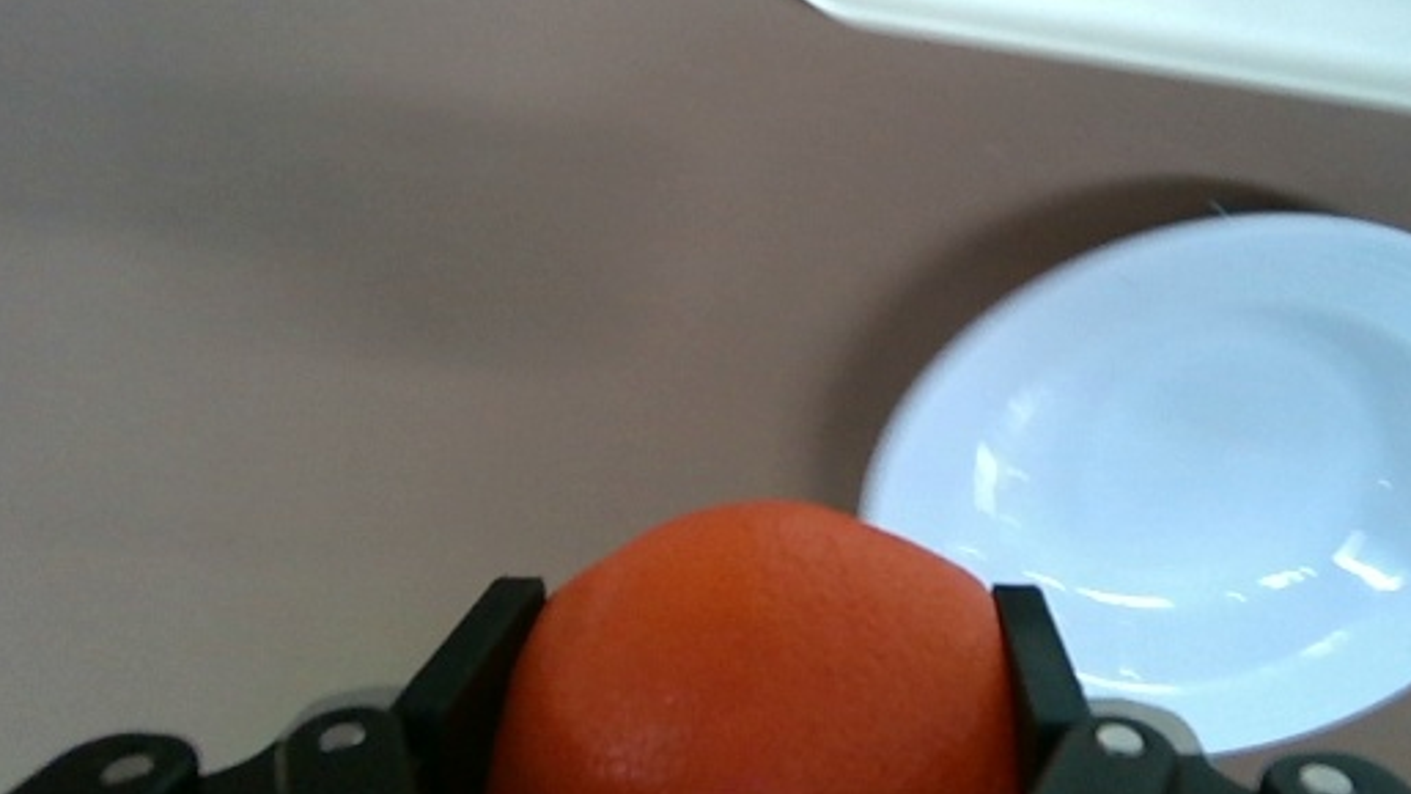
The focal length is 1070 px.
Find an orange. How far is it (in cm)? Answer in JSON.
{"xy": [759, 718], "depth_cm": 11.0}
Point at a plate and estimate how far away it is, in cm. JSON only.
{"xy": [1272, 443], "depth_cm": 34.4}
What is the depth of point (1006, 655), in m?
0.138
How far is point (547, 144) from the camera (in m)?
0.303
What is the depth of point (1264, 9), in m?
0.280
